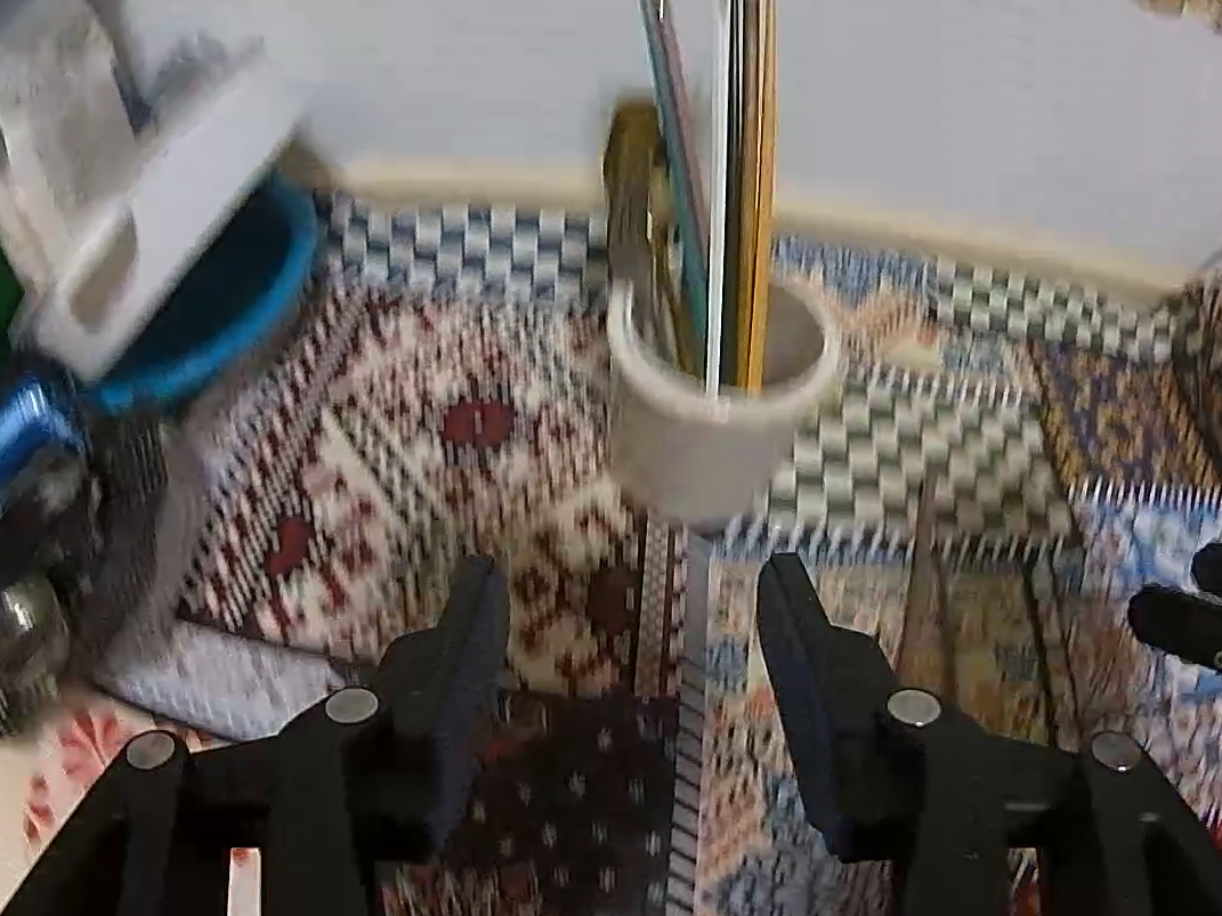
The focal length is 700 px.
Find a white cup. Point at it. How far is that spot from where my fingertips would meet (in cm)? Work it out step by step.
Where the fingertips would meet: pixel (634, 581), depth ≈ 13.1 cm
White cup: pixel (693, 458), depth ≈ 26.8 cm
Forward = object depth − fingertip depth = 26.8 − 13.1 = 13.7 cm
Right of the fingertips ≈ 2.2 cm
Down from the fingertips ≈ -1.2 cm
Distance = √(forward² + right² + down²) = √(13.7² + 2.2² + (-1.2)²) = 13.9 cm
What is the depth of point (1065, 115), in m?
0.350
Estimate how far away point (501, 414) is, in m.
0.345
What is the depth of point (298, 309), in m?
0.374
